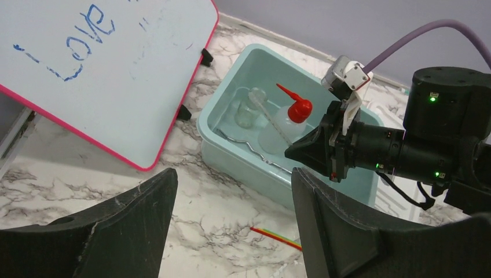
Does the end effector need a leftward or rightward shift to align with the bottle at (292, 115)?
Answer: right
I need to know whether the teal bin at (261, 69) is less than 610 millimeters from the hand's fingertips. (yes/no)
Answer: yes
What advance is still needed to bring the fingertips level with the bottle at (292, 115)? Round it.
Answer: ~22 centimeters
